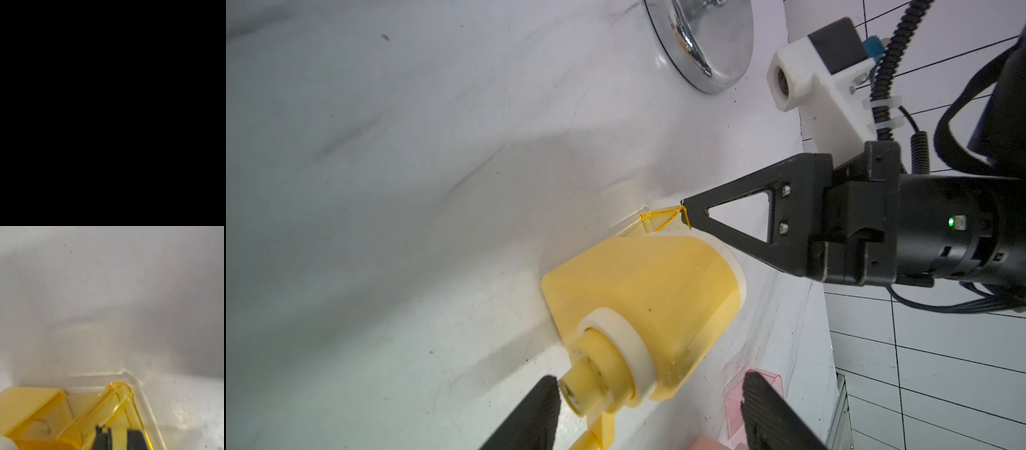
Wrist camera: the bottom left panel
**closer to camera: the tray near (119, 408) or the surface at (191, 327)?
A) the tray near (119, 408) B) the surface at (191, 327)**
B

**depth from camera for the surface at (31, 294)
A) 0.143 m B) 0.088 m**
A

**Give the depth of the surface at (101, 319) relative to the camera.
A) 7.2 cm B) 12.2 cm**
B

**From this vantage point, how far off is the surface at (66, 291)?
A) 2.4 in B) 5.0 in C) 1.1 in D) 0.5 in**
B

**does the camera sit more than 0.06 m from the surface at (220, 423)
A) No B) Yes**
B

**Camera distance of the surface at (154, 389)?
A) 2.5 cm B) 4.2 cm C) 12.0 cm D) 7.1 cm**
C

